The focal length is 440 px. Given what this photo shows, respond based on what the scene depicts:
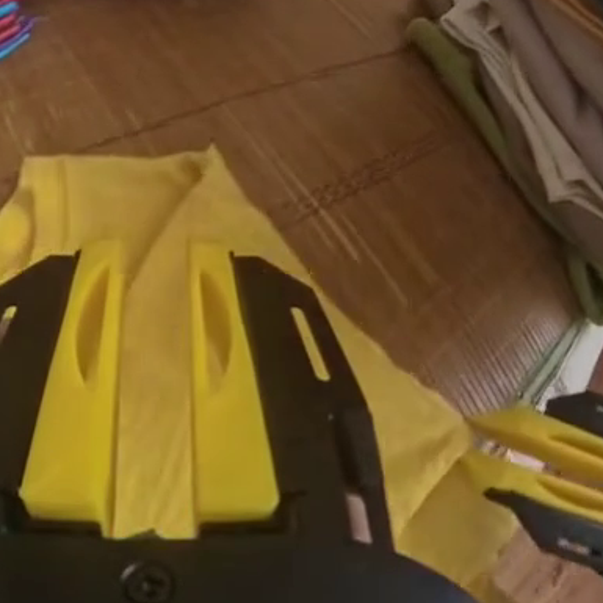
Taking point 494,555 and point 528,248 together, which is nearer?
point 494,555

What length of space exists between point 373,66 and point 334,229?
0.695 feet

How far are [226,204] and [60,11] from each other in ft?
0.835

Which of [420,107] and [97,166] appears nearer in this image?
[97,166]

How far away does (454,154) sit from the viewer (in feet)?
1.355

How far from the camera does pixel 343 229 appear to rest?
329 mm

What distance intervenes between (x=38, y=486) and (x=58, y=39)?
37.7 cm

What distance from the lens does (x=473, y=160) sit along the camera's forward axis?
1.382 ft

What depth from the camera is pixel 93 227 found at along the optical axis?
24.1cm

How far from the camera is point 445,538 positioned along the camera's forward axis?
267 mm

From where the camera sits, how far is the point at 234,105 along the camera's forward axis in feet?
1.091

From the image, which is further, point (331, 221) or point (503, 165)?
point (503, 165)

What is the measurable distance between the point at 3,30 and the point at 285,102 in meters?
0.243

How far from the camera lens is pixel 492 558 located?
11.24 inches

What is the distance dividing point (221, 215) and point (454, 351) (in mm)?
199

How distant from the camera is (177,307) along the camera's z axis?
250 mm

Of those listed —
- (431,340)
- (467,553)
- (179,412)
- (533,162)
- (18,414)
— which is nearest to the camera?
(18,414)

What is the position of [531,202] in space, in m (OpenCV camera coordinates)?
(0.237, -0.089, 0.422)

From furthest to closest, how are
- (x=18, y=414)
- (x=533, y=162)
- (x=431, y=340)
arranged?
(x=533, y=162) → (x=431, y=340) → (x=18, y=414)

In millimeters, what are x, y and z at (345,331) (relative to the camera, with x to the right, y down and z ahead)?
(28, 19, 284)

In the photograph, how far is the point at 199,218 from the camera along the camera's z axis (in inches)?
10.69

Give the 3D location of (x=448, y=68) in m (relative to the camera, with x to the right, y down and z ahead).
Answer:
(0.170, -0.236, 0.428)

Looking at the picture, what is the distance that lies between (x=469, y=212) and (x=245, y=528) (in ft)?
1.246
